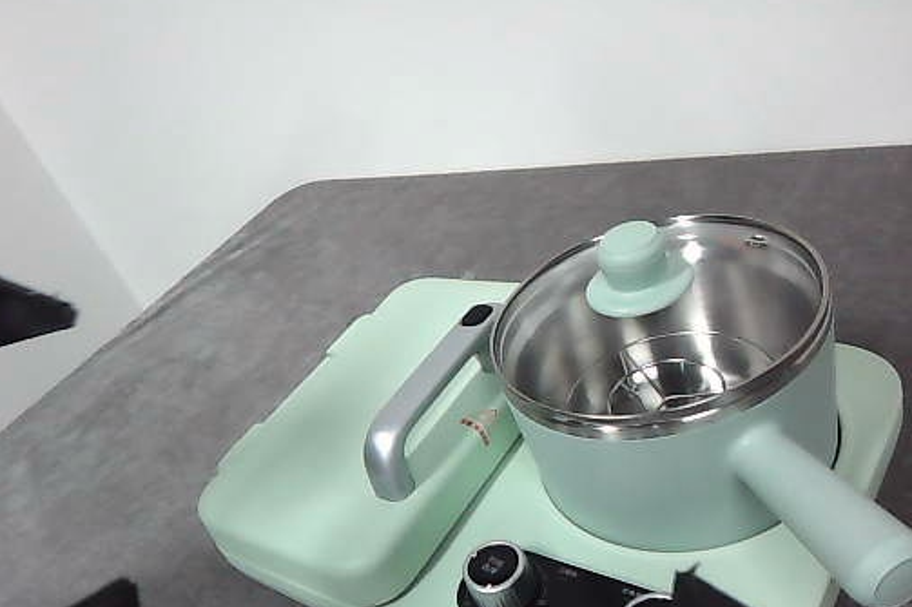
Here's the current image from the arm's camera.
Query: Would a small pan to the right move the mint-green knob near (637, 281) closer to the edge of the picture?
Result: no
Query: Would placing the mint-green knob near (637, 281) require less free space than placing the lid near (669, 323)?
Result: yes
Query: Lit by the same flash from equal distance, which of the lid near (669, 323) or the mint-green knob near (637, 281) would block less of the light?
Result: the mint-green knob
